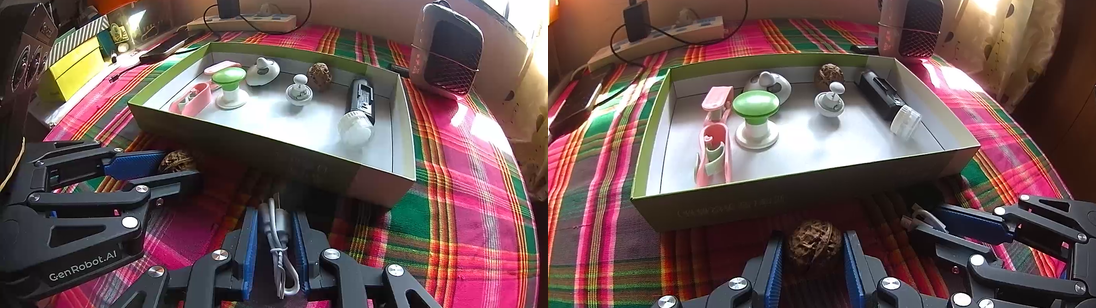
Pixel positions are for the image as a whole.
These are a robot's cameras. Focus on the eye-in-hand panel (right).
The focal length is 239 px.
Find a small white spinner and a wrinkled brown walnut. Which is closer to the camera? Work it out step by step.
Small white spinner: pixel (831, 100), depth ~ 18.8 cm
Wrinkled brown walnut: pixel (813, 247), depth ~ 10.6 cm
Comparison: 10.6 < 18.8
Closer: wrinkled brown walnut
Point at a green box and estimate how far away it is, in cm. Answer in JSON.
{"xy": [774, 201], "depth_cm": 12.5}
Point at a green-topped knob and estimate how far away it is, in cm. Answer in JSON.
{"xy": [757, 116], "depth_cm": 14.6}
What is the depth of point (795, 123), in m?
0.191
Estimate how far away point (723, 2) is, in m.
0.355
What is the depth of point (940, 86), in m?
0.298
